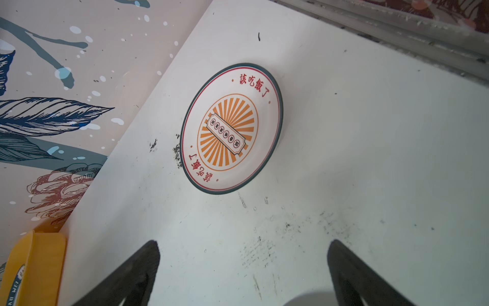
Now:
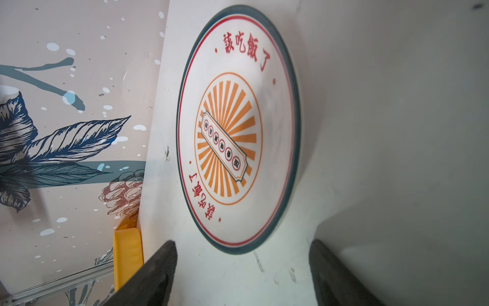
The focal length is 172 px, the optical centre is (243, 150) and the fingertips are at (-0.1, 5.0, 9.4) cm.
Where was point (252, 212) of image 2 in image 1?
[245, 169]
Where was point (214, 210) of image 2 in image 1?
[211, 175]
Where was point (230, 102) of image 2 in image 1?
[237, 110]
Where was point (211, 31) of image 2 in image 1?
[232, 70]
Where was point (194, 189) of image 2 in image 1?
[193, 164]
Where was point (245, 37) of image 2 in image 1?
[255, 79]
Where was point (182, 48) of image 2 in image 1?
[193, 71]
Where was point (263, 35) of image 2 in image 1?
[267, 81]
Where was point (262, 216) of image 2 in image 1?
[254, 167]
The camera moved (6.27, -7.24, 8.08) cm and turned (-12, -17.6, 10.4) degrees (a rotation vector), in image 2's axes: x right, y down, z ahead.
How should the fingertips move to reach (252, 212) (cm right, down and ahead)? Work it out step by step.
In image 1: (245, 169)
Lens distortion: small
With the camera's turn undone = (245, 169) rotated by (12, 17.6, -10.4) degrees = (300, 127)
Disparity in y = 127 - 212 = -85 px
Pixels from centre = 127 - 150 = -23 px
Depth = (focal length * move down - pixels from centre * move ahead) / disparity = (172 * (-7.24) - (-23) * 8.08) / (-85) = (-1245.28 - (-185.84)) / (-85) = -1059.44 / (-85) = 12.5 cm
Right of the camera: about 0.6 cm
Down from the camera: about 4.2 cm
From the fingertips = (right, down, depth) - fingertips = (0.6, 4.2, 12.5) - (-0.1, 5.0, 9.4) = (0.7, -0.8, 3.1) cm
If I closed now, would that point be between the fingertips? no
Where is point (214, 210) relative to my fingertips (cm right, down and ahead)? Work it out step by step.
In image 1: (211, 175)
Lens distortion: small
With the camera's turn undone = (211, 175) rotated by (12, 17.6, -10.4) degrees = (266, 139)
Disparity in y = 139 - 210 = -71 px
Pixels from centre = 139 - 150 = -11 px
Depth = (focal length * move down - pixels from centre * move ahead) / disparity = (172 * (-7.24) - (-11) * 8.08) / (-71) = (-1245.28 - (-88.88)) / (-71) = -1156.4 / (-71) = 16.3 cm
Right of the camera: about -2.8 cm
Down from the camera: about 5.3 cm
From the fingertips = (right, down, depth) - fingertips = (-2.8, 5.3, 16.3) - (-0.1, 5.0, 9.4) = (-2.7, 0.3, 6.9) cm
If I closed now, would that point be between the fingertips? no
